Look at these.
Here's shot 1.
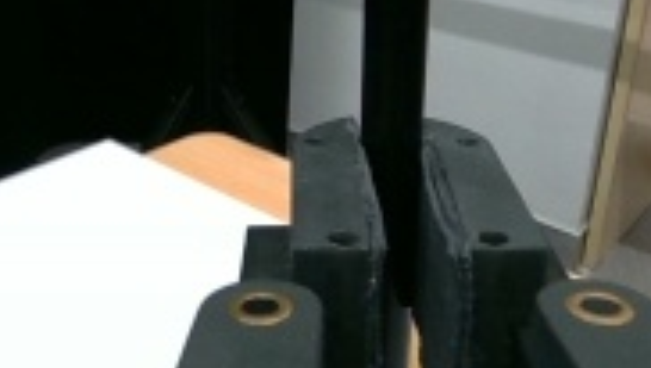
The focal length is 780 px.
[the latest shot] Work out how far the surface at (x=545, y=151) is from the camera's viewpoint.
Close to 148.1 cm.
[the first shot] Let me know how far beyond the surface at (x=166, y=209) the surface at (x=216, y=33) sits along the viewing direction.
Something like 98.7 cm.
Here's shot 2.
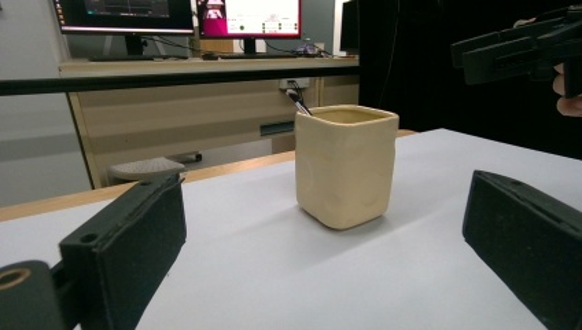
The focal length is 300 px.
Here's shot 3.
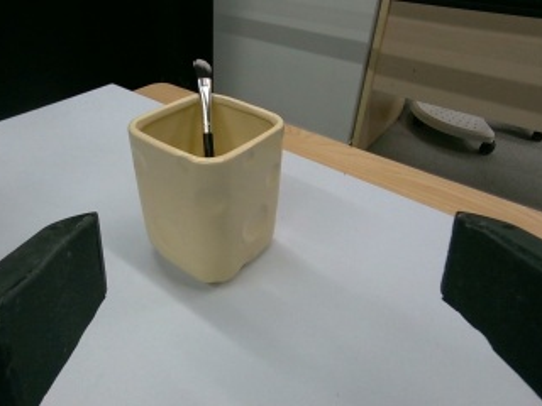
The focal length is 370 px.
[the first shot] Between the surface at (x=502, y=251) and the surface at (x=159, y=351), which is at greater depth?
The surface at (x=159, y=351), I'd say.
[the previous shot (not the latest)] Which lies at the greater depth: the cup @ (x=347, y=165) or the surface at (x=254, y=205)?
the surface at (x=254, y=205)
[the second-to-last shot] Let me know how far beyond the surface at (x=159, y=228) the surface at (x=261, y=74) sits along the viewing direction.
Close to 107.0 cm.
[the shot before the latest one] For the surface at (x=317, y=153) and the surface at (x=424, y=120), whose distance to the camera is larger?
I think the surface at (x=424, y=120).
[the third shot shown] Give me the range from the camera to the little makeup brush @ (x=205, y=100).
26.5 cm from the camera.
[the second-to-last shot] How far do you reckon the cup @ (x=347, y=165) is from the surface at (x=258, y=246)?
11.1 cm
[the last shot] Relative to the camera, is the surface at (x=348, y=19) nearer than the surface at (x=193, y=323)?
no
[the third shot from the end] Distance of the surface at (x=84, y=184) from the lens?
I'd estimate 51.2 cm.
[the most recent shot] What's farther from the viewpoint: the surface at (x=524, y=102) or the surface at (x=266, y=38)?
The surface at (x=266, y=38) is further away.
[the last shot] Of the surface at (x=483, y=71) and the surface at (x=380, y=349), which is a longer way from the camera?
The surface at (x=483, y=71).
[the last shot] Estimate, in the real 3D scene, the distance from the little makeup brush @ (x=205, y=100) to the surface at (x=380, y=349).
Somewhere around 20.5 cm.
